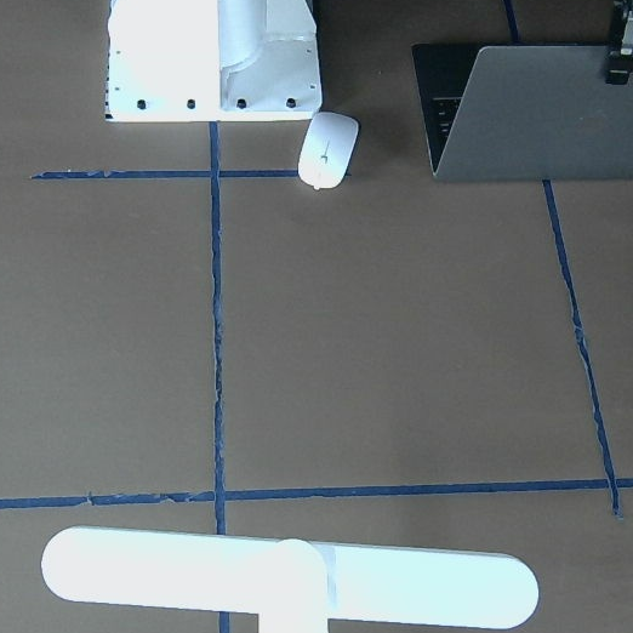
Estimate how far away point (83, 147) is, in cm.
100.7
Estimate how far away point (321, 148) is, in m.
0.992
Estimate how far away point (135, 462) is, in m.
0.845
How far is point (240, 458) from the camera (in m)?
0.853
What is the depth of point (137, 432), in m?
0.859
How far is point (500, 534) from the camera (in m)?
0.836
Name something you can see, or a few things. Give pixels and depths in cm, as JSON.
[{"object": "white computer mouse", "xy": [328, 146], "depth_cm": 99.2}]
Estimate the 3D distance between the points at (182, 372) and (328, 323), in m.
0.169
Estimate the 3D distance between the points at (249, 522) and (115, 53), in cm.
62.8
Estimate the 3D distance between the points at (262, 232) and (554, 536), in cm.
46.1
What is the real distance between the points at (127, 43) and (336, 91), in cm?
27.1
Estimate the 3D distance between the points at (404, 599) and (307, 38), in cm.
83.2
